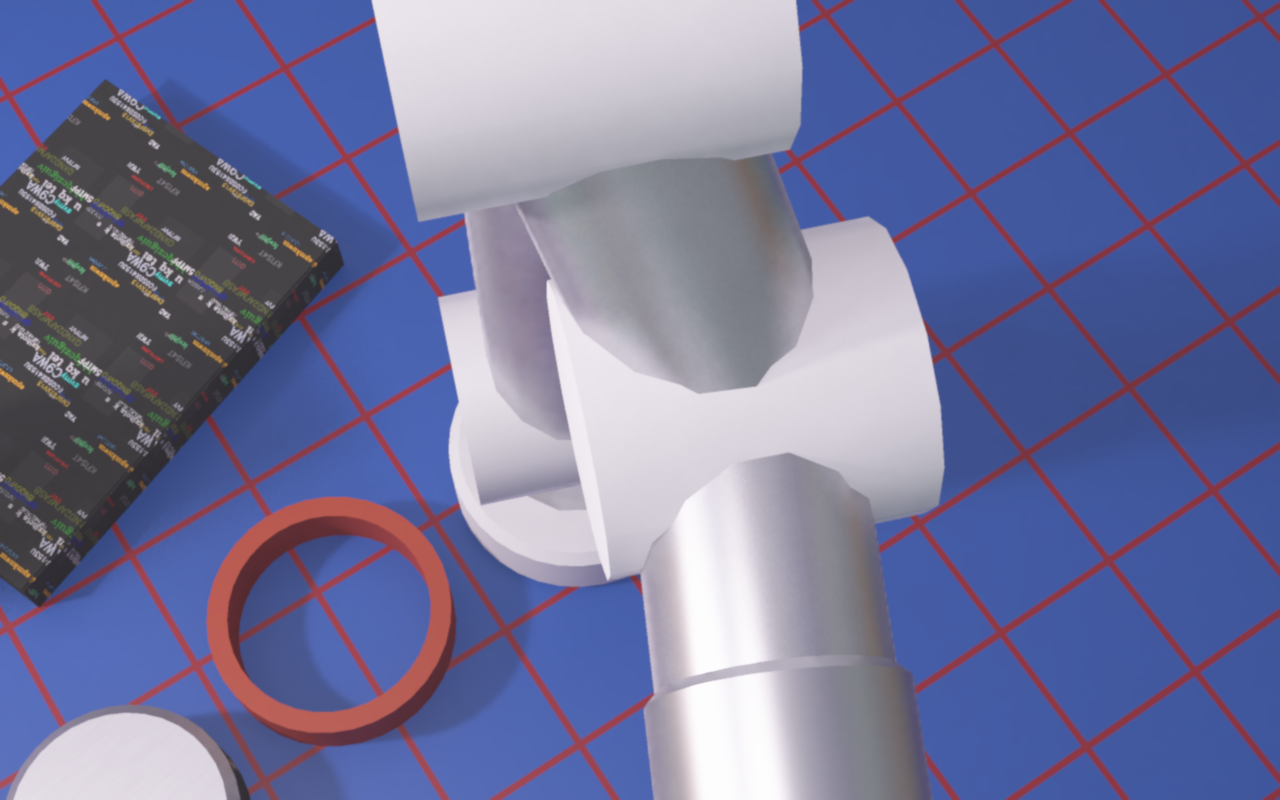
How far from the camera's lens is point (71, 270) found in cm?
77.9

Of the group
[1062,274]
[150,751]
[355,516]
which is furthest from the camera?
[1062,274]

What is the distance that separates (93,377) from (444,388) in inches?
5.41

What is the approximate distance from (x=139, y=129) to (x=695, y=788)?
481mm

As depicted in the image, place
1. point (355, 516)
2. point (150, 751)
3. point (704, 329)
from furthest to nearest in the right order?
point (355, 516), point (150, 751), point (704, 329)

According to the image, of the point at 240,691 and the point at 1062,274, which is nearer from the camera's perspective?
the point at 240,691

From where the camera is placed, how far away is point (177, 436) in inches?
30.14

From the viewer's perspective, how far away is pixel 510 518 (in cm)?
72.8

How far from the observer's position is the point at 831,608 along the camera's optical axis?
0.432m

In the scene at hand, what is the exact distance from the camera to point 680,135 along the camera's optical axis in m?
0.392

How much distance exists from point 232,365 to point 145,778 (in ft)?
0.554

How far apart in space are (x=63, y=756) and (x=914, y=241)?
15.47 inches

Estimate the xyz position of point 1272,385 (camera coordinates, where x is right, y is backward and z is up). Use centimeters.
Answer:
(25.7, -78.9, 0.6)

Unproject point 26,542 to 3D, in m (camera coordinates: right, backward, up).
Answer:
(-0.233, -0.736, -0.054)

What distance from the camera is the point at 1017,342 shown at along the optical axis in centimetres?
79.5

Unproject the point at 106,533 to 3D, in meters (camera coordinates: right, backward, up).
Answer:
(-0.209, -0.762, -0.052)

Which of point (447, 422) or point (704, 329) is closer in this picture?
point (704, 329)

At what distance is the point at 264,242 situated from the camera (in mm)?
784

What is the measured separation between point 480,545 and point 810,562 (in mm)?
343

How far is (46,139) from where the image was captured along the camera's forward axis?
2.629 ft

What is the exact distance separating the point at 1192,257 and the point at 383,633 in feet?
1.204

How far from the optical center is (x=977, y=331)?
2.614ft
